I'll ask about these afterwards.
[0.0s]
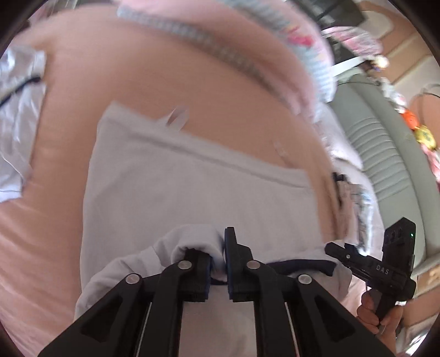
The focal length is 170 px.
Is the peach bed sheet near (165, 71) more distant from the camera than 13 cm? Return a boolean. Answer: true
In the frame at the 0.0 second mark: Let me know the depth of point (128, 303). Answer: 4.8 cm
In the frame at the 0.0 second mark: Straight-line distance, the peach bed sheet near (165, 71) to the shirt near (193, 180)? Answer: 24.3 cm
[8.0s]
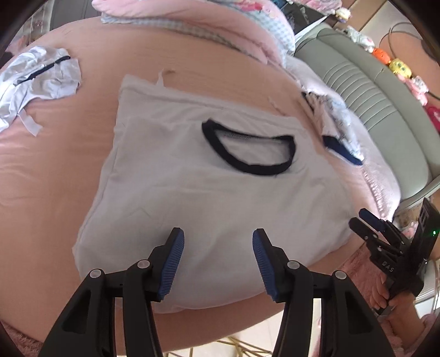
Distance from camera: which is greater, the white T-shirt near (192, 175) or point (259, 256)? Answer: the white T-shirt near (192, 175)
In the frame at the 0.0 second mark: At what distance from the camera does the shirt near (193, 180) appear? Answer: 19.4 cm
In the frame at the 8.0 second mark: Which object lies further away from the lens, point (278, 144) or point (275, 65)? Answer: point (275, 65)
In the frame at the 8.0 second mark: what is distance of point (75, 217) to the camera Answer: 11.1 cm
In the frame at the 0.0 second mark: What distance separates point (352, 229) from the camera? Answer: 30.0 cm
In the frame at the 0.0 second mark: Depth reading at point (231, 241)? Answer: 10.0 cm
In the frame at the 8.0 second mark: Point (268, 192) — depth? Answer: 20.2 cm
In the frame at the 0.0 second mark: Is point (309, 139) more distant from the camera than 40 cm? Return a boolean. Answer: true
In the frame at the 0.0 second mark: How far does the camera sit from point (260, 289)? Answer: 6.1 cm
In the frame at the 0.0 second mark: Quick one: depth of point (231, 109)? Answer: 31.6 cm
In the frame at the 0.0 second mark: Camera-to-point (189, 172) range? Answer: 19.7 cm
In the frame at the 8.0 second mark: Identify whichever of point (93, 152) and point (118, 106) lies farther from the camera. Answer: point (118, 106)
